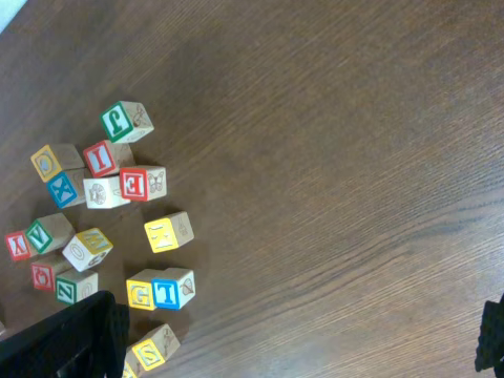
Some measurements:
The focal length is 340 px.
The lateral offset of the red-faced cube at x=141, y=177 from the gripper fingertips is 139mm left.
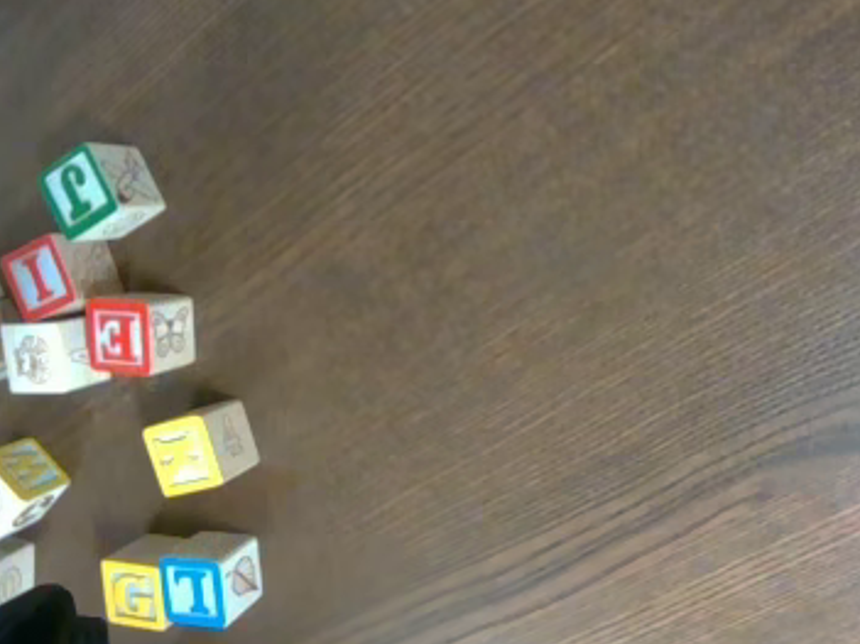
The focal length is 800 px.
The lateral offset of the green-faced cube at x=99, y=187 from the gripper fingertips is 151mm left.
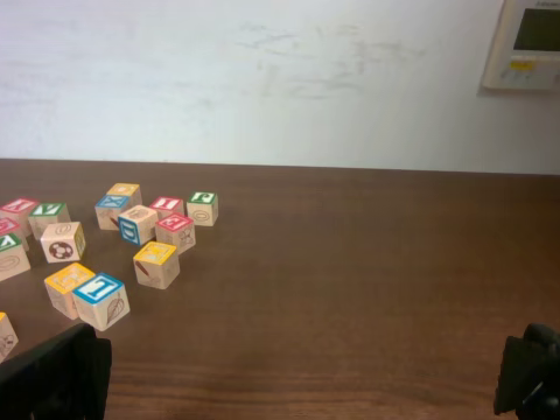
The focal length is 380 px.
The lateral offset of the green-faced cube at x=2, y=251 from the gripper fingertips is 267mm left.
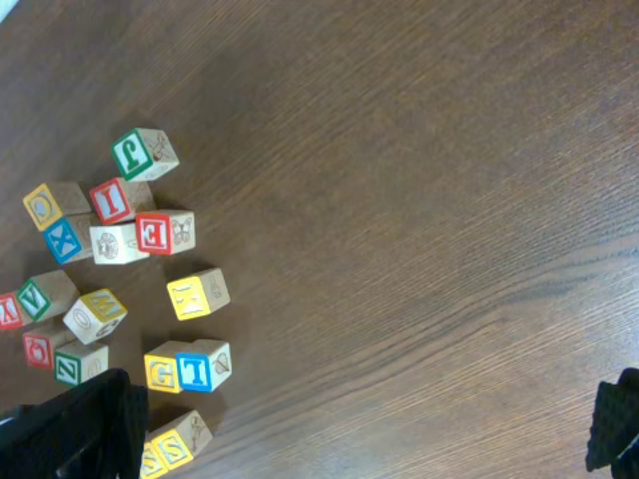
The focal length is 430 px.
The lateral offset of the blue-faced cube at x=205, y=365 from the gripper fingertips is 111mm left.
